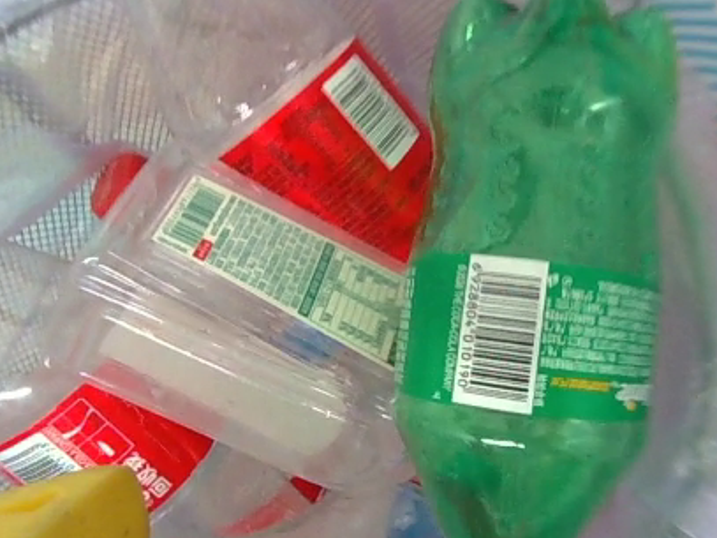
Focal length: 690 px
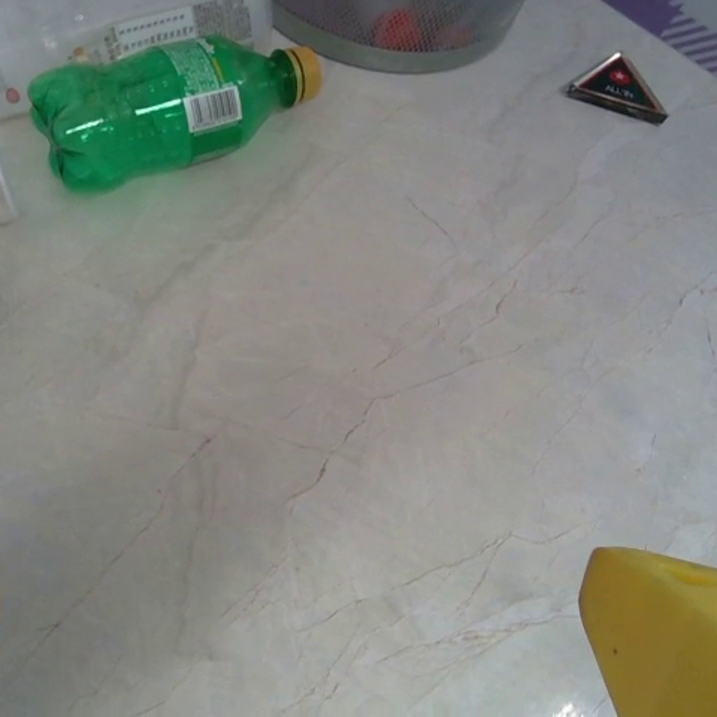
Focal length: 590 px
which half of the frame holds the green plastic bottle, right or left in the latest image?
left
